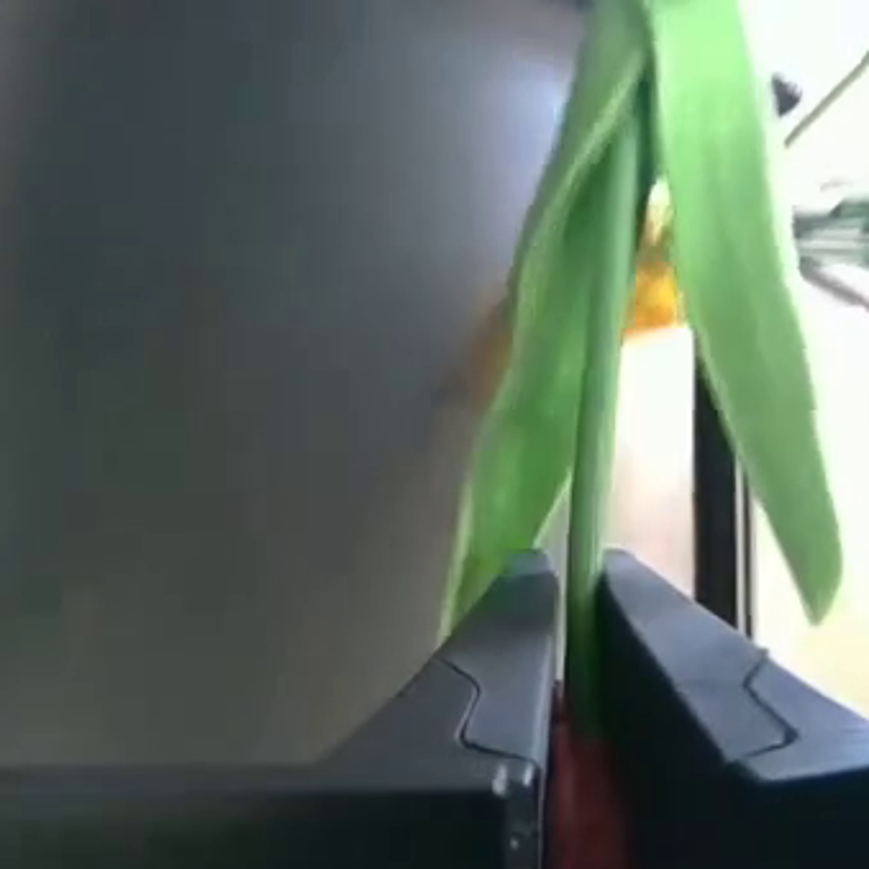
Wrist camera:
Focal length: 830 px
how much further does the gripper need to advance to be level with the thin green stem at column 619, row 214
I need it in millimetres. 17 millimetres ahead.
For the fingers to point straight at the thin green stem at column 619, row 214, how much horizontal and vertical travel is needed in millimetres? Move 4 millimetres to the right and 47 millimetres up to align with the thin green stem at column 619, row 214.
